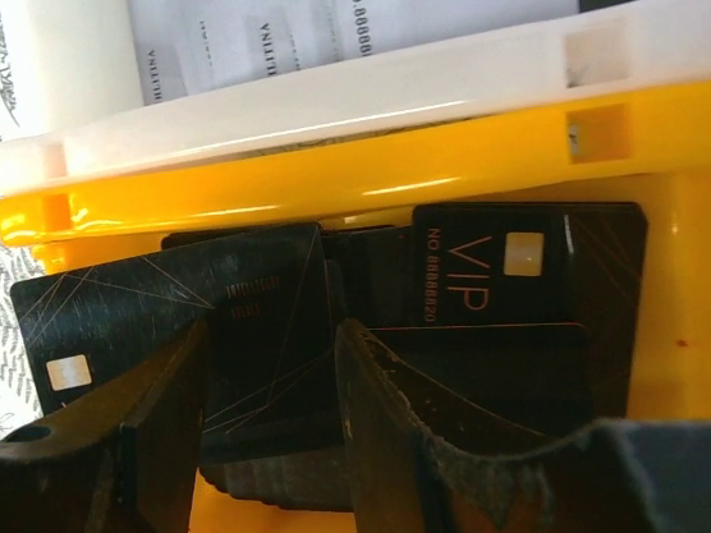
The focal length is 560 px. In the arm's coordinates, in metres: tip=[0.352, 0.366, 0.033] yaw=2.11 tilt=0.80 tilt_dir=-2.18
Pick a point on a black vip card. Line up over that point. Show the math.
Black vip card: pixel (101, 312)
Going straight down, the gripper lands at: (272, 329)
Offset right in the picture: about -0.034 m
Offset up in the picture: about 0.009 m
Picture right, in the arm's axes = (cos(yaw), sin(yaw)) = (cos(2.11), sin(2.11)) = (-0.513, 0.858)
Picture up, in the arm's axes = (-sin(yaw), cos(yaw)) = (-0.858, -0.513)
Move = offset right * picture right + offset up * picture up = -0.034 * (-0.513, 0.858) + 0.009 * (-0.858, -0.513) = (0.010, -0.034) m
New position = tip + move = (0.352, 0.366) + (0.010, -0.034) = (0.362, 0.332) m
Distance to move = sqrt(0.010^2 + (-0.034)^2) = 0.035 m
Lined up already (within 0.02 m)? 0.035 >= 0.02, so no
